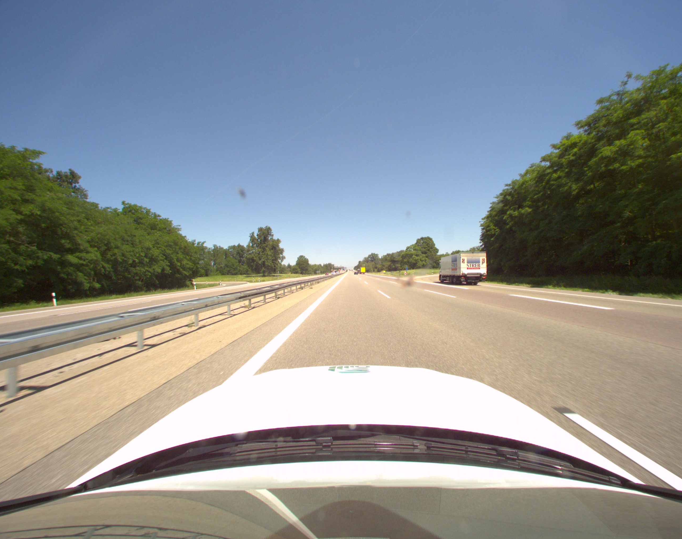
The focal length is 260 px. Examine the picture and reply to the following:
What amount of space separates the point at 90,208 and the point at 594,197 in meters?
60.6

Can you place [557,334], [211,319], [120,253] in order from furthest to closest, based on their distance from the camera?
[120,253]
[211,319]
[557,334]

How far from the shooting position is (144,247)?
37.3m

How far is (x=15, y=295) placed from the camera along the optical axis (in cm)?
2418

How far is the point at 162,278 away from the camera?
43879 millimetres

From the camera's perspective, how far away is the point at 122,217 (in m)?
41.6

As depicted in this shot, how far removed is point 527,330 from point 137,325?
8659mm

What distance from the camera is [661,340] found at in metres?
5.36

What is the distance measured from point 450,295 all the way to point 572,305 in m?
5.69

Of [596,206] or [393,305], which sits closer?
[393,305]

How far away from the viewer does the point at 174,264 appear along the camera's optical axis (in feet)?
147

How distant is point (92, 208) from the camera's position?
35663 millimetres

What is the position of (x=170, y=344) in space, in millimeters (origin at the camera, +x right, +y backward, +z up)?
(-3736, -5701, -1629)

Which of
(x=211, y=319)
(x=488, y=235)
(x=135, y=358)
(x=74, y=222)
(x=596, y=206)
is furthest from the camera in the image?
(x=488, y=235)

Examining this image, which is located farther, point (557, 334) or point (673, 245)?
point (673, 245)

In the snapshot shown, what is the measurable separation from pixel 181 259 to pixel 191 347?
156ft

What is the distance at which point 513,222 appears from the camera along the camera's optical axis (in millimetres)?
34035

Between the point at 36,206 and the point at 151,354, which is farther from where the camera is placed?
the point at 36,206

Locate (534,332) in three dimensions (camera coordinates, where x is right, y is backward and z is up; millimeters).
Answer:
(4687, -6139, -1511)

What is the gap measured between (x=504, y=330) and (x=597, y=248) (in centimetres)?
2310

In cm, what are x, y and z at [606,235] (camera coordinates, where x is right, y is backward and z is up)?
(2217, -2099, 281)

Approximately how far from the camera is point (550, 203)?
2859 cm

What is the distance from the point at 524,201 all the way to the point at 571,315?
1327 inches
